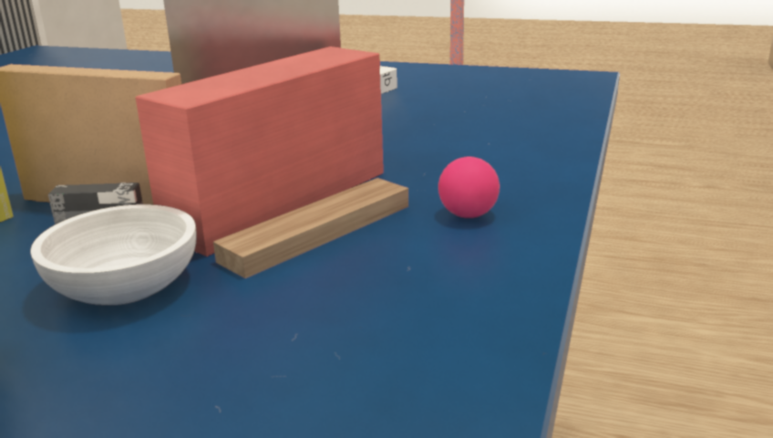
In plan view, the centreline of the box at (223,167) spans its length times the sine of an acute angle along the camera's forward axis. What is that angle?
about 52°
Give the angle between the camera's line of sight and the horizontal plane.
about 24°
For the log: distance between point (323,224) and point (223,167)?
about 6.9 cm
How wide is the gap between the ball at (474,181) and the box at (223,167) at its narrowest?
about 7.6 cm
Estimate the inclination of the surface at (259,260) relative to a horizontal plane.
about 90°
